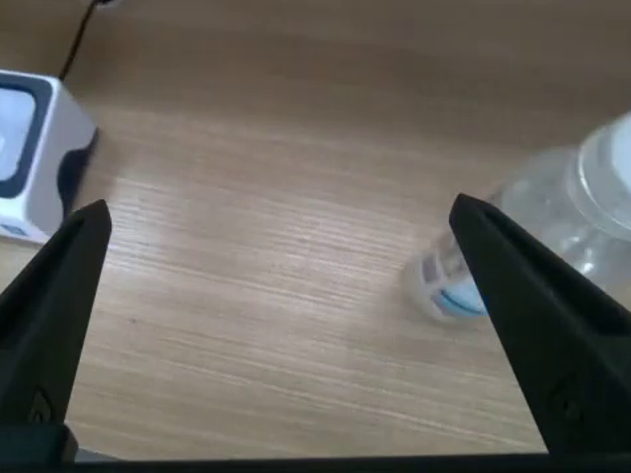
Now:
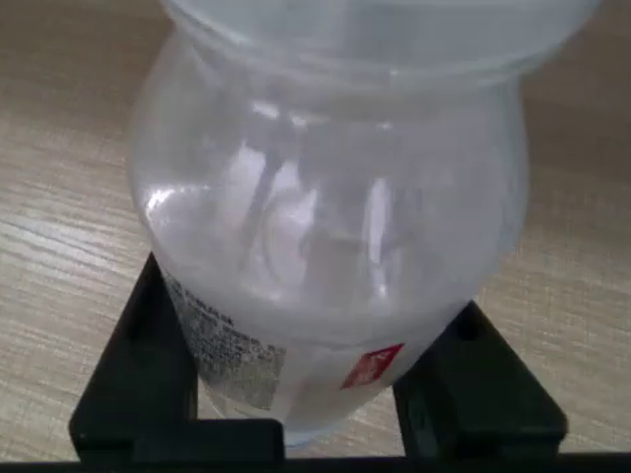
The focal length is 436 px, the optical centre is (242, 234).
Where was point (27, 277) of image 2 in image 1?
[214, 216]
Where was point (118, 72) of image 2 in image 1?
[241, 74]
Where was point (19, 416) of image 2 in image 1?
[232, 297]
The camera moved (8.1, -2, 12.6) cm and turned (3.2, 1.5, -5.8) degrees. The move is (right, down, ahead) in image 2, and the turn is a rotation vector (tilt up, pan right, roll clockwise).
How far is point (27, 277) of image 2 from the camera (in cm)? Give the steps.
Same point in image 1: (214, 216)
Lens distortion: small
Without the rotation = (214, 216) rotated by (-3.2, -1.5, 5.8) degrees = (203, 237)
Disparity in x = 203 - 27 = 176 px
Pixels from centre = 203 - 242 = -39 px
Depth = (focal length * move right - pixels from centre * move ahead) / disparity = (436 * 8.1 - (-39) * 12.6) / 176 = (3531.6 - (-491.4)) / 176 = 4023 / 176 = 22.9 cm
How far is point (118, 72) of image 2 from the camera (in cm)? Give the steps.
Same point in image 1: (241, 74)
Lens distortion: small
Without the rotation = (241, 74) rotated by (-3.2, -1.5, 5.8) degrees = (244, 101)
Disparity in x = 244 - 118 = 126 px
Pixels from centre = 244 - 242 = 2 px
Depth = (focal length * move right - pixels from centre * move ahead) / disparity = (436 * 8.1 - 2 * 12.6) / 126 = (3531.6 - 25.2) / 126 = 3506.4 / 126 = 27.8 cm
